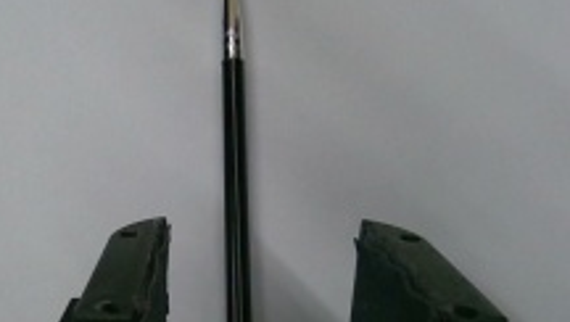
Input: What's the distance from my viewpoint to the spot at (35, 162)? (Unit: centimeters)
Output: About 14.3 cm.
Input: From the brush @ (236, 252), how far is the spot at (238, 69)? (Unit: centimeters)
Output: roughly 4.8 cm
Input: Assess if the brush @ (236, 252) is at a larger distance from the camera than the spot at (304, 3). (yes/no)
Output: No.
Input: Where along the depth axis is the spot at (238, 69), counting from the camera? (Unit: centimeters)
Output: The spot at (238, 69) sits about 15.1 cm away.
